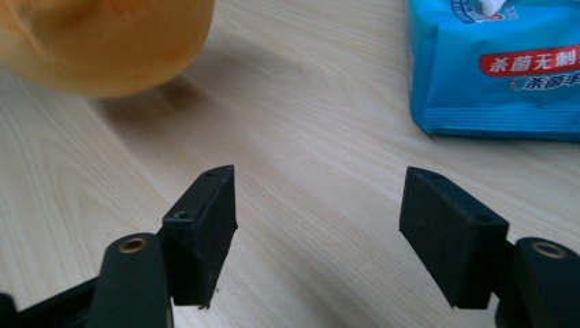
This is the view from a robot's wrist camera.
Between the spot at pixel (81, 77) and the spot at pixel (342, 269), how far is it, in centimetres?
My estimate is 16.7 cm.
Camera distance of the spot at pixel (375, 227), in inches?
I'd estimate 5.8 in.
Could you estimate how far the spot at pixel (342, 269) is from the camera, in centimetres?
It's roughly 13.9 cm from the lens.
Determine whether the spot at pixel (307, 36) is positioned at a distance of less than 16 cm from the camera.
no
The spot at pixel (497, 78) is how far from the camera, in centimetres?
Roughly 13.6 cm.
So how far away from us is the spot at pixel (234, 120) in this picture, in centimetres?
Somewhere near 21.0 cm.
